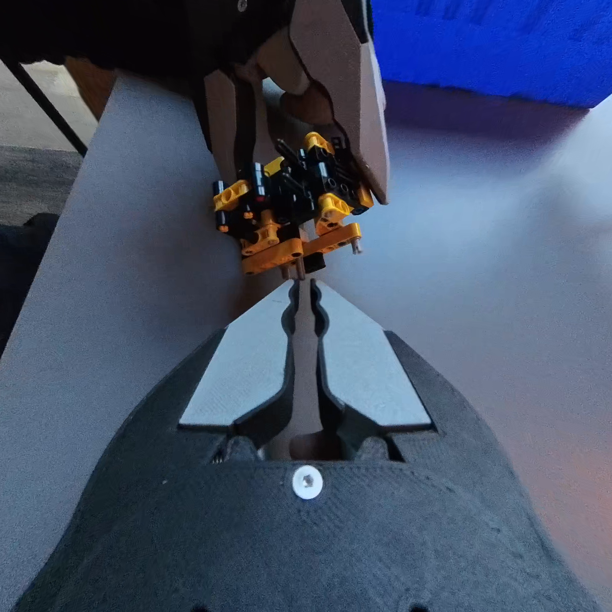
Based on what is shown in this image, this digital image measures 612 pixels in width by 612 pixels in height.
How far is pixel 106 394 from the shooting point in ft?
0.47

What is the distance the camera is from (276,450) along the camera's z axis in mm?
142

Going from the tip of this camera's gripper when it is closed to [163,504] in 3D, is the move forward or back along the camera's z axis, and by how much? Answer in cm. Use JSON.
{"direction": "back", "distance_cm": 10.6}

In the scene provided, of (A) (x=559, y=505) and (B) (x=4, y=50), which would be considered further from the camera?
(B) (x=4, y=50)

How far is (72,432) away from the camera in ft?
0.44

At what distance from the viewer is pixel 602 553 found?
0.463 feet

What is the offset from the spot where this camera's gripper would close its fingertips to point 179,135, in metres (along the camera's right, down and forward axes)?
(-0.103, -0.125, 0.058)

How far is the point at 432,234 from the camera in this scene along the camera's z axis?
204mm

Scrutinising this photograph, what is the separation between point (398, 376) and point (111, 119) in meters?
0.29

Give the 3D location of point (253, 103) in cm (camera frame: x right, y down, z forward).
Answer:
(-3.2, -12.4, 15.7)

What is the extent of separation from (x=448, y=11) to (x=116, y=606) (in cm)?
36.0

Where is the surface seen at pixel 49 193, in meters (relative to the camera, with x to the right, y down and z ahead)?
(-1.036, -0.454, 1.039)

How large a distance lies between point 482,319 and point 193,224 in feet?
0.71

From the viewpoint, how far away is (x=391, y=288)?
0.603 ft

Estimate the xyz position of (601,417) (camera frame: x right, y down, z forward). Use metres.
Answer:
(0.193, 0.073, 0.167)

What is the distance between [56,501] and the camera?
0.12 metres

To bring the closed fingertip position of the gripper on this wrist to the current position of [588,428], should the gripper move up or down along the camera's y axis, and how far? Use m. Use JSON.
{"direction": "down", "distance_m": 0.092}

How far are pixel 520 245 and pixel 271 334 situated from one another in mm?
228

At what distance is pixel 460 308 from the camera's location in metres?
0.18

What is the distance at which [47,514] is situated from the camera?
0.12 m

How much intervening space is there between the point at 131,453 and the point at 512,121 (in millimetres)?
392

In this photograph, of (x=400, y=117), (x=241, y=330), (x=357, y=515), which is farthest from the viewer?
(x=400, y=117)

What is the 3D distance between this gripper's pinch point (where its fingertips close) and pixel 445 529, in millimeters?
123

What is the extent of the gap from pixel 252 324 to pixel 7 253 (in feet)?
1.28

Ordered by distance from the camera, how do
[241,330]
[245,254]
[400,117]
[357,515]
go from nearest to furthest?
1. [357,515]
2. [241,330]
3. [245,254]
4. [400,117]

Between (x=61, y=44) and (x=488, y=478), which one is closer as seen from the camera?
(x=488, y=478)

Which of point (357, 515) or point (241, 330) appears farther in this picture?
point (241, 330)
